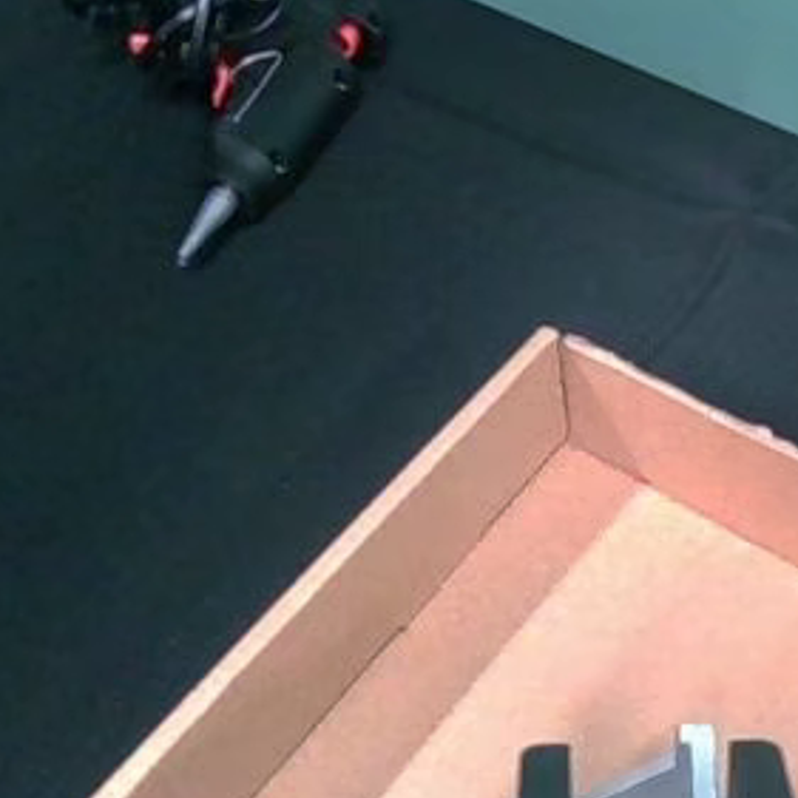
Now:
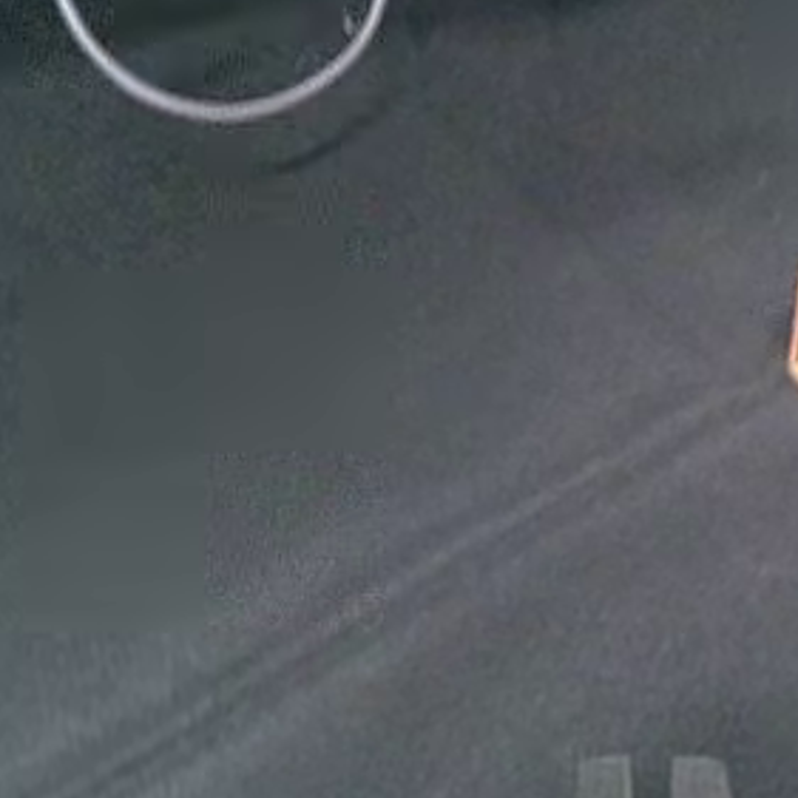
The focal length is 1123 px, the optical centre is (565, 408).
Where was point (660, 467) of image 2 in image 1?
out of view
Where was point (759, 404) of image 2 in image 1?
out of view
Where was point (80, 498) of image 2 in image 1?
out of view
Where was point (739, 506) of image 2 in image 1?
out of view
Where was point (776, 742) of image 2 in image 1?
out of view
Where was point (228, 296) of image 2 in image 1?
out of view
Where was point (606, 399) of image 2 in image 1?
out of view
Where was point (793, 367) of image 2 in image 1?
out of view
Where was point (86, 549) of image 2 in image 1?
out of view
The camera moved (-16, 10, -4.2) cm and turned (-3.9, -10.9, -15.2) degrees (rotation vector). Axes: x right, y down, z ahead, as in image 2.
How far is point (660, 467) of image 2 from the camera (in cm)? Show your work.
Same point in image 1: out of view, so can't triangulate
Estimated depth: about 25.6 cm
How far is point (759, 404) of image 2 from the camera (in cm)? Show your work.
Same point in image 1: out of view, so can't triangulate
Estimated depth: about 26.4 cm
